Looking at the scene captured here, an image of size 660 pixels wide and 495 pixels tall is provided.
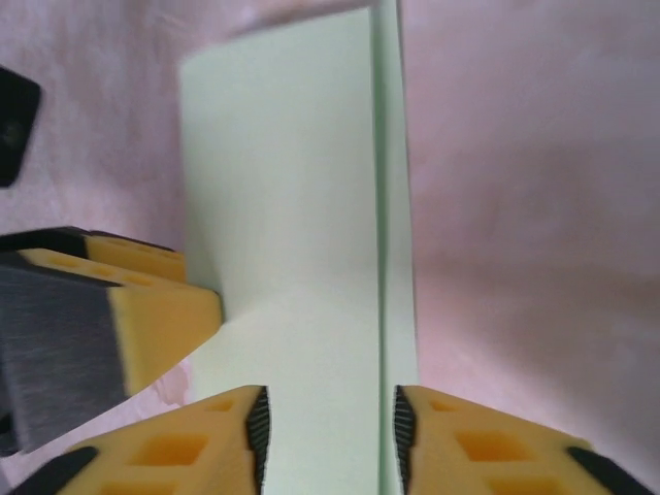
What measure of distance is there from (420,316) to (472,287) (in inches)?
0.74

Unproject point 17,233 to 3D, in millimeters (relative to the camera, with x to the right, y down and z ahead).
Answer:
(-122, -7, 156)

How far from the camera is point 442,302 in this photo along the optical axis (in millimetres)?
116

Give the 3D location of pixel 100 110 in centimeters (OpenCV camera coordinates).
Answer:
(-15.3, -9.4, 26.8)

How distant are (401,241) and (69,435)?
38.3cm

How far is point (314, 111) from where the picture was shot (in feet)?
0.461

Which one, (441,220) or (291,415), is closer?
(441,220)

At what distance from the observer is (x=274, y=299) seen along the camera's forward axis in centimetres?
15.4

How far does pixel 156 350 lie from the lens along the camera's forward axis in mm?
129

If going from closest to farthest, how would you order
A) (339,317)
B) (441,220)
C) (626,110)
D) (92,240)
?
(626,110) < (441,220) < (339,317) < (92,240)

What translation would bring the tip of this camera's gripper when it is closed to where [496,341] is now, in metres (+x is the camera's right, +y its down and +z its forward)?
(0.043, -0.012, 0.013)

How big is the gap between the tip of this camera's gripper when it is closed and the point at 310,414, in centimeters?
6.3

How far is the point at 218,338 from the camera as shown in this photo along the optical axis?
176 mm

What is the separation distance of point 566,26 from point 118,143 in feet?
0.813

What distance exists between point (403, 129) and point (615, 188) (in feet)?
0.186

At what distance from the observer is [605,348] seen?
0.296 ft

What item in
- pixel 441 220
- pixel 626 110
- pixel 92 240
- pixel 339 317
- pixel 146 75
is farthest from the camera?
pixel 146 75

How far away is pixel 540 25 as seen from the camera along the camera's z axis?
9.5 centimetres

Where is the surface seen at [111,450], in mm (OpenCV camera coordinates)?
(-35, 31, 64)

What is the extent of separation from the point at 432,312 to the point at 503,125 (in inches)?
2.13

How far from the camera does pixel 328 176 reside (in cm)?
13.9

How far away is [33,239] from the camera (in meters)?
0.162

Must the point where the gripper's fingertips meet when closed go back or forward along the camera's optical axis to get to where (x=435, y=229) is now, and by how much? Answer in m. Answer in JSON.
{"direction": "forward", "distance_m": 0.022}

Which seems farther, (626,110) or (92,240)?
(92,240)

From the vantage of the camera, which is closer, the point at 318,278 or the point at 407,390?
the point at 407,390

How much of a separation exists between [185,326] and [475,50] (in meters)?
0.122

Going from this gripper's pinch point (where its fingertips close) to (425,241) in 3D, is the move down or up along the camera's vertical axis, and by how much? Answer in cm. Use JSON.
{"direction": "up", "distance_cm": 3.8}
